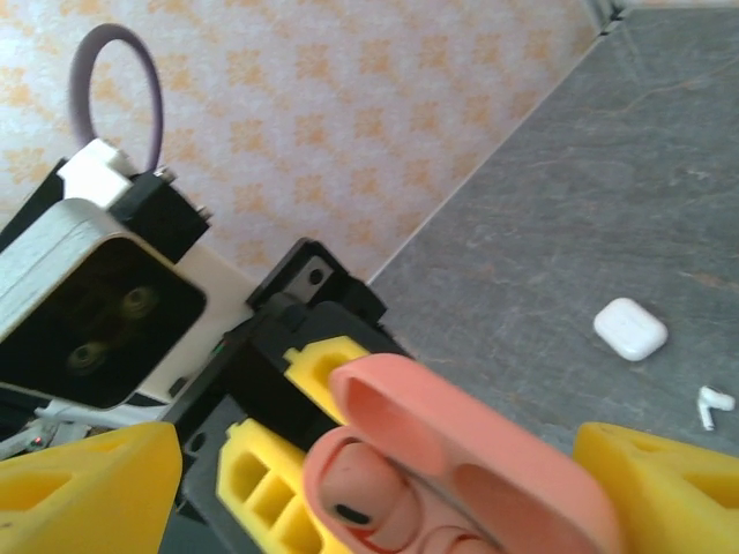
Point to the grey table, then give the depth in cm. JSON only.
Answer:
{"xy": [601, 173], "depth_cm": 54.6}

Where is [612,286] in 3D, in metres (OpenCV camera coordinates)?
(0.244, 0.014, 0.459)

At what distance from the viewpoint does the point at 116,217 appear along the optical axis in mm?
116

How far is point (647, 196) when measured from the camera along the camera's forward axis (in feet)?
1.595

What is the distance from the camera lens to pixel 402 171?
0.771 metres

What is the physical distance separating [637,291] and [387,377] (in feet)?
1.421

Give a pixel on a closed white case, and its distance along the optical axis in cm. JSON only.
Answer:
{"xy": [631, 328], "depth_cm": 40.4}

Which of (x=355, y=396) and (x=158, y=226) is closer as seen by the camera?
(x=355, y=396)

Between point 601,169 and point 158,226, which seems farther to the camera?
point 601,169

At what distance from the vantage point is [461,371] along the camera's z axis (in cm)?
53.2

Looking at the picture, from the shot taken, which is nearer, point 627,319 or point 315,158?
point 627,319

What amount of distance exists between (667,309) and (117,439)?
456 mm

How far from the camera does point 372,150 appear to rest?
2.416ft

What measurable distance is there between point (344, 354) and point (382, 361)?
0.129 feet

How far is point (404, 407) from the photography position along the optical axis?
8.4 centimetres

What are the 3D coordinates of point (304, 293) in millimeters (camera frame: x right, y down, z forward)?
(-26, 8, 166)

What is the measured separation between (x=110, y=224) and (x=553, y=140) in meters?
0.645

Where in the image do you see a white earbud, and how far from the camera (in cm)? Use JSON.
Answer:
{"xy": [716, 402], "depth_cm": 34.1}

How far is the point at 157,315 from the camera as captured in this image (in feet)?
0.388

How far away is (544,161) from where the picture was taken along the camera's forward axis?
0.627 metres
